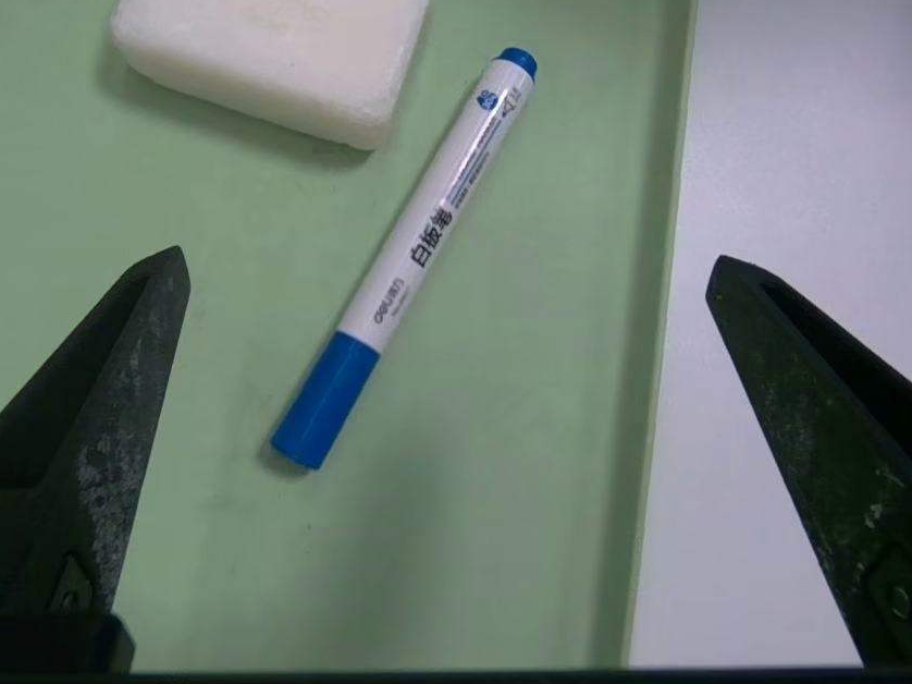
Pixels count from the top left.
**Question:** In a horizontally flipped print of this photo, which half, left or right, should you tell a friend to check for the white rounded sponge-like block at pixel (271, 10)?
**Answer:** right

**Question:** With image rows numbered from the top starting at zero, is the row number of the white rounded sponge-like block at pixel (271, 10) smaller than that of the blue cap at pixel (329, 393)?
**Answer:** yes

